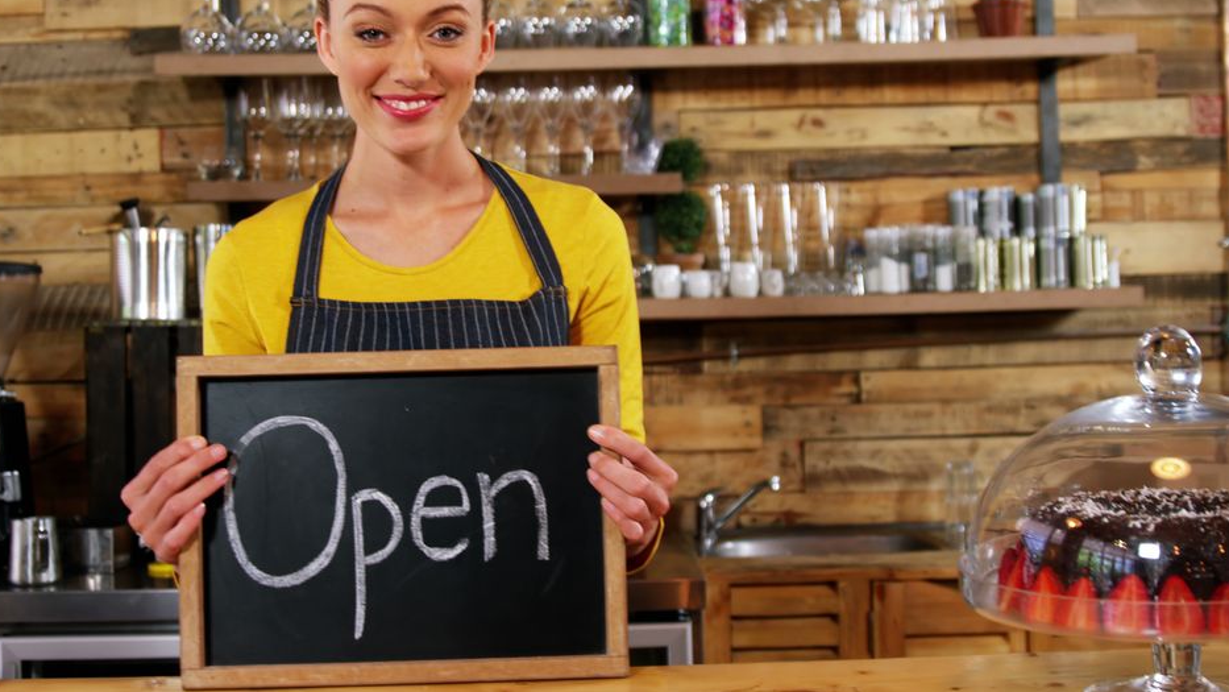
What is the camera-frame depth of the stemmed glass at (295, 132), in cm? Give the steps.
Edge pixels: (294, 77), (305, 182)
True span across the line of sight ≈ 25.0 cm
Span in the image = √((305 - 294)² + (182 - 77)²) = 106 px
Focal length ≈ 1460 px
Depth = focal length × true span / span in the image = 1460 × 25.0 / 106 = 344.3 cm
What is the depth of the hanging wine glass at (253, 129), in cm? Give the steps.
Edge pixels: (251, 80), (258, 180)
True span across the line of sight ≈ 24.1 cm
Span in the image = √((258 - 251)² + (180 - 80)²) = 100 px
Depth = focal length × true span / span in the image = 1460 × 24.1 / 100 = 351.9 cm
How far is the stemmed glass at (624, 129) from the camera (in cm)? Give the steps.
Edge pixels: (617, 79), (633, 168)
True span across the line of sight ≈ 21.9 cm
Span in the image = √((633 - 617)² + (168 - 79)²) = 90 px
Depth = focal length × true span / span in the image = 1460 × 21.9 / 90 = 355.3 cm
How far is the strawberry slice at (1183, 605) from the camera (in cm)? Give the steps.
Edge pixels: (1176, 574), (1176, 635)
True span across the line of sight ≈ 5.1 cm
Span in the image = 635 - 574 = 61 px
Depth = focal length × true span / span in the image = 1460 × 5.1 / 61 = 122.1 cm
